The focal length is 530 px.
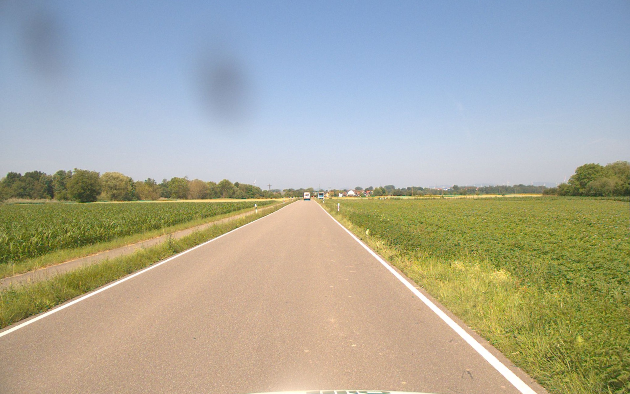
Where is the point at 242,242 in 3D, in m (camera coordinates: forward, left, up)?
(18.65, 2.72, -1.65)

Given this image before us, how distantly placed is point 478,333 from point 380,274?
452cm

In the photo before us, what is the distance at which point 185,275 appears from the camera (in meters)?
10.9

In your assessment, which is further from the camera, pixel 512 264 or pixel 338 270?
pixel 338 270

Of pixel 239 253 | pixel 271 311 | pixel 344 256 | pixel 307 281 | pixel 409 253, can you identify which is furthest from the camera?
pixel 239 253

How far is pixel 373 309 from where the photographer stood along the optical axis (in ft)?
24.0

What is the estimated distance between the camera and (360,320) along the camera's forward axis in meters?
6.64

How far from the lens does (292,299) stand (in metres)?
7.91

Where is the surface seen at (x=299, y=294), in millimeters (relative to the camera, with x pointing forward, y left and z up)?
(8382, 325, -1519)

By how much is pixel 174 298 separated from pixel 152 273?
3585 millimetres

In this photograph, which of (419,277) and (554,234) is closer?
(419,277)

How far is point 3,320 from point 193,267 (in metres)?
5.51

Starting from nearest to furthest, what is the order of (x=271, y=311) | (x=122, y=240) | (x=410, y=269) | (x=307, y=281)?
1. (x=271, y=311)
2. (x=307, y=281)
3. (x=410, y=269)
4. (x=122, y=240)

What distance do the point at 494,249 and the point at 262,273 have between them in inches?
251

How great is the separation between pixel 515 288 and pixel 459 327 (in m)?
2.18

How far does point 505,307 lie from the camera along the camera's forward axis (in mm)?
6913

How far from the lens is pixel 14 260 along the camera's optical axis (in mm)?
16583

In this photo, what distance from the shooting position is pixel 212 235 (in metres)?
22.0

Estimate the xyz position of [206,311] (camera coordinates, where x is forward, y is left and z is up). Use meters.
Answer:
(7.20, 1.54, -1.52)

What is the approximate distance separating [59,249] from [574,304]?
59.8 ft

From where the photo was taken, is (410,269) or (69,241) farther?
(69,241)

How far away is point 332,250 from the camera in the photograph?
600 inches

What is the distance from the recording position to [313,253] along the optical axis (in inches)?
569
